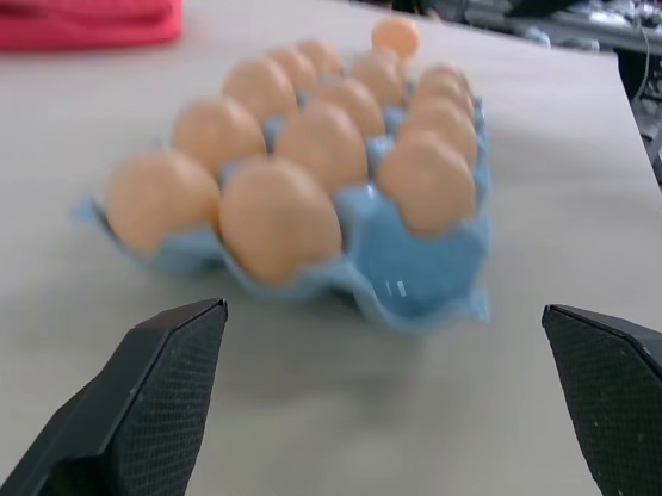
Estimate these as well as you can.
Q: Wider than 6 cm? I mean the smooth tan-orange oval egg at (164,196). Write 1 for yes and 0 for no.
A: 0
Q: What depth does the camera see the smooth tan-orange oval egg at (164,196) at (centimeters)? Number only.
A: 13.1
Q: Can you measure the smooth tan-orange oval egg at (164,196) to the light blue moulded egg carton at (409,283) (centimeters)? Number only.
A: 7.8
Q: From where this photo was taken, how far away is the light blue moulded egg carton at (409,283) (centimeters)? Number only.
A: 15.3
